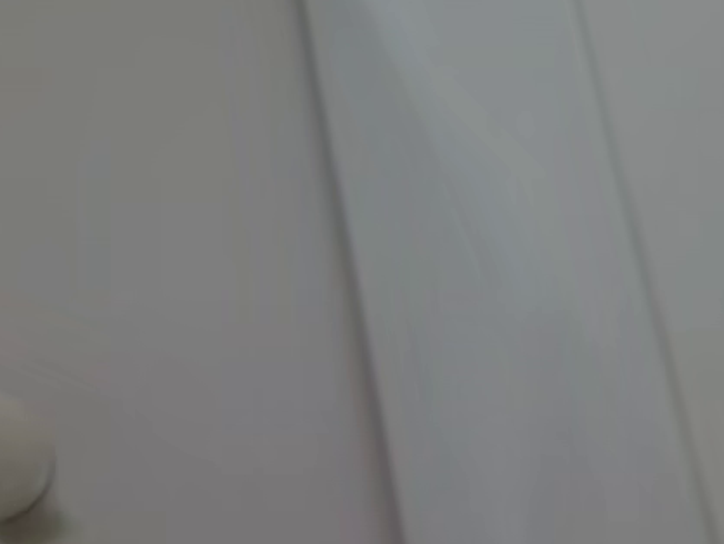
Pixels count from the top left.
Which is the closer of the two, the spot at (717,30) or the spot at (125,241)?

That's the spot at (717,30).

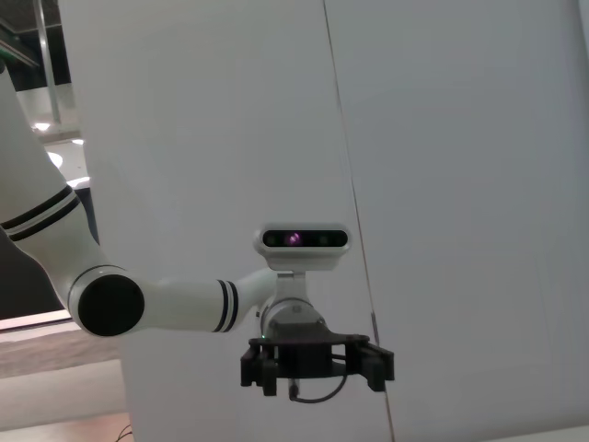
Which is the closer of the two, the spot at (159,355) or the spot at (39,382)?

That's the spot at (159,355).

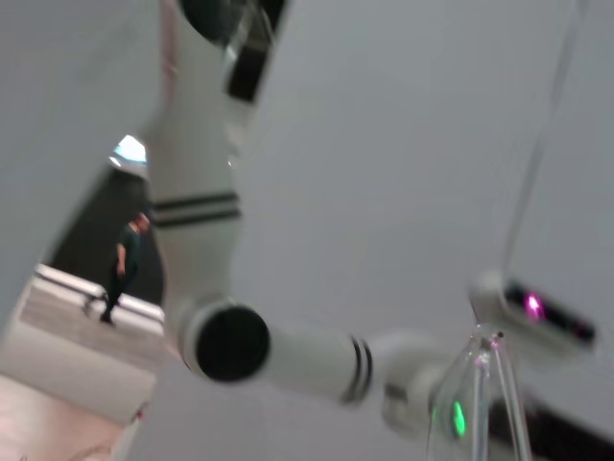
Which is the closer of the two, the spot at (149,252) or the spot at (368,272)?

That's the spot at (368,272).

